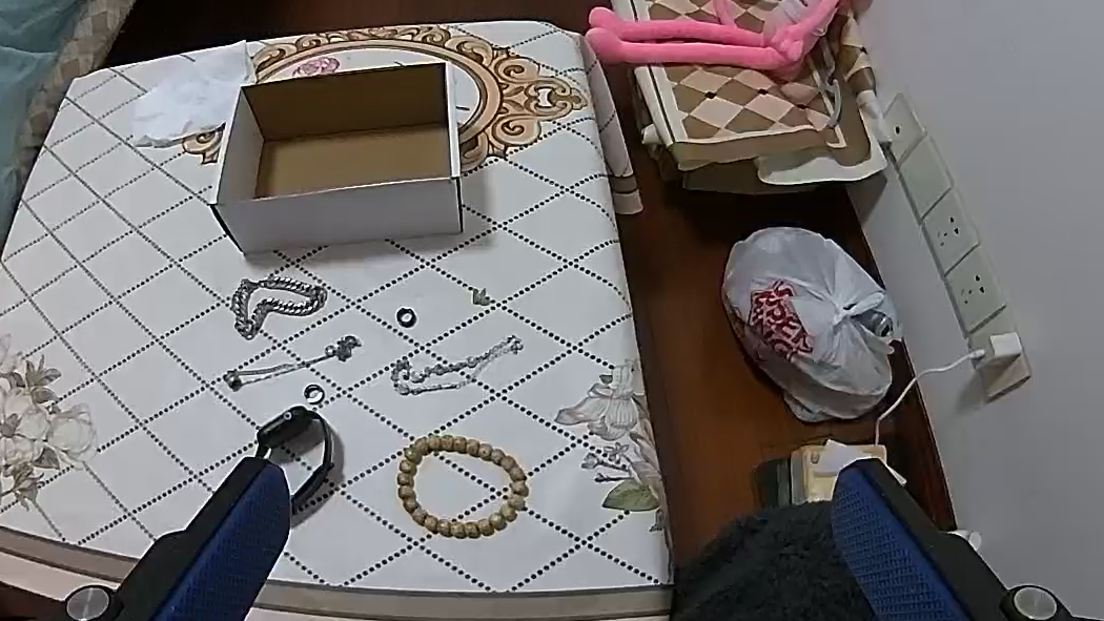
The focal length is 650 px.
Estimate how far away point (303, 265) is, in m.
0.47
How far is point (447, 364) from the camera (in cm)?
44.5
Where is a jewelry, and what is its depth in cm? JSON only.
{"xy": [422, 448], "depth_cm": 40.9}
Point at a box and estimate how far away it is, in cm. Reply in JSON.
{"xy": [341, 153], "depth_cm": 52.3}
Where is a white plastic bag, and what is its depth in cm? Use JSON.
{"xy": [808, 310], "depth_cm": 78.8}
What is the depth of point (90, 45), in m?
0.62
